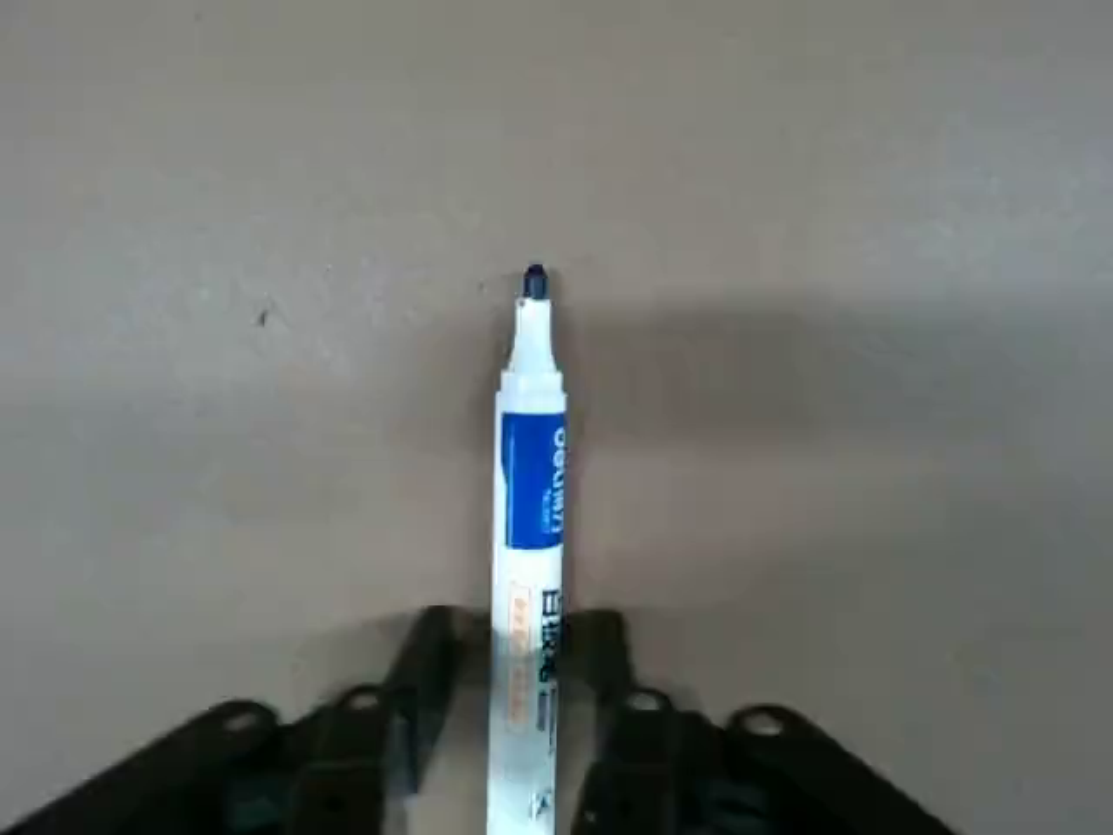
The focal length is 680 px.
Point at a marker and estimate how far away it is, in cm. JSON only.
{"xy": [531, 400], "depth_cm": 13.3}
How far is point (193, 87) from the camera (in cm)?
14.2
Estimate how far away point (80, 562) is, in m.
0.15
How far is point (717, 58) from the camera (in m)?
0.14
